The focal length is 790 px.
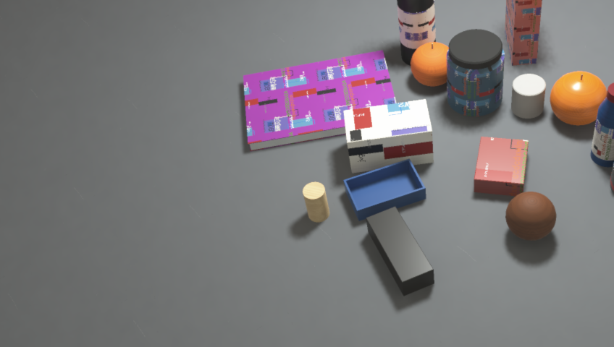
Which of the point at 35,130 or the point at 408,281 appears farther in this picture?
the point at 35,130

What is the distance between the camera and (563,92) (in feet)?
3.868

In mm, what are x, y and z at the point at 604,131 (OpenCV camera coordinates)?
(416, -59, 1110)

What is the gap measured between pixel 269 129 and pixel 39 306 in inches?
17.43

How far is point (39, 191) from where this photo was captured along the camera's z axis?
1.300 meters

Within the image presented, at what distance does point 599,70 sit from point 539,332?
50.1 cm

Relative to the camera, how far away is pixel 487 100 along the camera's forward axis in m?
1.234

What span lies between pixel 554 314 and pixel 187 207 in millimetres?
559

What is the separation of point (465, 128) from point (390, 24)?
295mm

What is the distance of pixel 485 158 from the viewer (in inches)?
45.87

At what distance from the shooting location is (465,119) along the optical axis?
1.264 meters

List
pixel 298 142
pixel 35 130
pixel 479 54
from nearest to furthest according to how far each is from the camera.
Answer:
pixel 479 54, pixel 298 142, pixel 35 130

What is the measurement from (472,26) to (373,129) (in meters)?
0.357

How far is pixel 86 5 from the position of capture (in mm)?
1632

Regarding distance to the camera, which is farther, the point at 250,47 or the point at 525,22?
the point at 250,47

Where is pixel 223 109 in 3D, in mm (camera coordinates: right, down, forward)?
(-143, -110, 1364)

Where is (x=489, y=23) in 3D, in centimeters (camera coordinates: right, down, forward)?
(32.2, -26.6, 140.7)

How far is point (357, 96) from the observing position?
1309mm

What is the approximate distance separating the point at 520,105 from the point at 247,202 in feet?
1.463

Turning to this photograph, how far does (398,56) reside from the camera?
138.5 centimetres

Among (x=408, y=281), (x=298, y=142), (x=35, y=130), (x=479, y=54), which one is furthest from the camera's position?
(x=35, y=130)

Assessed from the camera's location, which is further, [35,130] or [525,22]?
[35,130]

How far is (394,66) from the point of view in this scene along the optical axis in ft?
4.498
